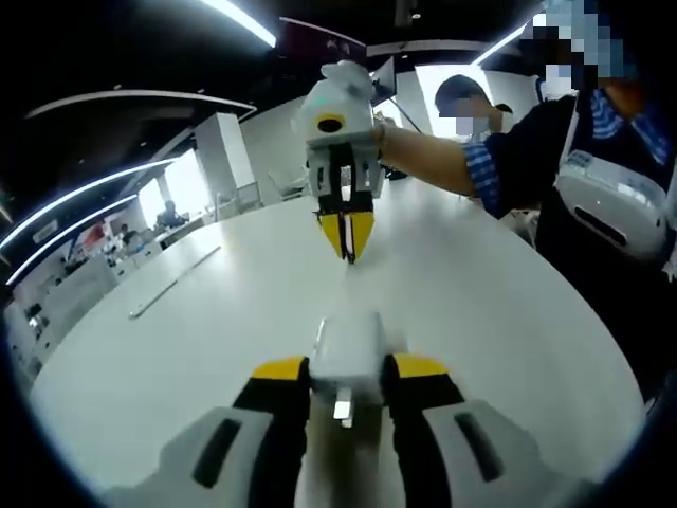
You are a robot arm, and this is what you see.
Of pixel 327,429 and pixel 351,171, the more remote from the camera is pixel 351,171.
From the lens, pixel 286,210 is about 70 centimetres away.
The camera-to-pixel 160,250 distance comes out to 187 centimetres.
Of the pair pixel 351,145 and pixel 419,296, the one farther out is pixel 351,145.
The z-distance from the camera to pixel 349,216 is 22 centimetres.
